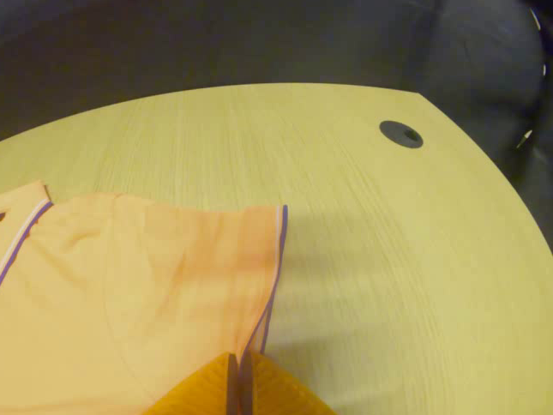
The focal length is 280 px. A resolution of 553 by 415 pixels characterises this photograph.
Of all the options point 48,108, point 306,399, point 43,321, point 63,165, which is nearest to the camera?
point 306,399

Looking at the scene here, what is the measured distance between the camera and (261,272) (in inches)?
6.35

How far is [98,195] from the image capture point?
0.200 m

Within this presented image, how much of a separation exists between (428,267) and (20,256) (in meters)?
0.305

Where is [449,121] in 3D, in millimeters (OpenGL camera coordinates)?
(257, 150, -326)

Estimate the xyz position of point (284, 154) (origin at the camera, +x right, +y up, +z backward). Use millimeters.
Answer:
(8, 53, -240)

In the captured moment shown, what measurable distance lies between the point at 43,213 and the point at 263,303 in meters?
0.211

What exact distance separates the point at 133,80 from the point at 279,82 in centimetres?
20.7

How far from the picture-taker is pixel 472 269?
16.4 cm

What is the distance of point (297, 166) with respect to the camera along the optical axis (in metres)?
0.229

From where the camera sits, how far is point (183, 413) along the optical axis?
0.067 metres

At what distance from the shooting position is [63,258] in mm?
150

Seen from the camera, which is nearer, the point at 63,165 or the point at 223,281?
the point at 223,281

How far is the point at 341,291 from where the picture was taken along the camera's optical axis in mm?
153

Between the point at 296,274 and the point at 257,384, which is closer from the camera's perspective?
the point at 257,384

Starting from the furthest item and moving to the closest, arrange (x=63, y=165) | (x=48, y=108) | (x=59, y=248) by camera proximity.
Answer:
(x=48, y=108) > (x=63, y=165) > (x=59, y=248)

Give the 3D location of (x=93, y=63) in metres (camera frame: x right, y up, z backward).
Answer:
(-0.232, 0.237, -0.261)

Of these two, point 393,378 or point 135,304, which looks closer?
point 393,378

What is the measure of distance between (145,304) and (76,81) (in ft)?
1.197

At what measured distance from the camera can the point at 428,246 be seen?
0.177 m

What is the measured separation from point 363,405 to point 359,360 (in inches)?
1.19

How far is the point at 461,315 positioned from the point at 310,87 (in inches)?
13.71

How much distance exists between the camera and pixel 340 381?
115mm
